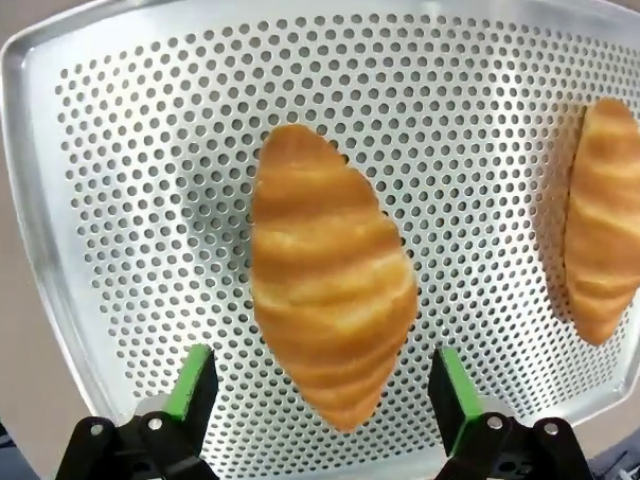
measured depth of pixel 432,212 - 18 centimeters.
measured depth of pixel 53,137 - 15 centimeters.
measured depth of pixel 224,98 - 15 centimeters.
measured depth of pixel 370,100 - 16 centimeters.
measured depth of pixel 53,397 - 19 centimeters.
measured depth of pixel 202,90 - 15 centimeters.
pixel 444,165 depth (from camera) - 17 centimeters.
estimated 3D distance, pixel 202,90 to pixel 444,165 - 12 centimeters.
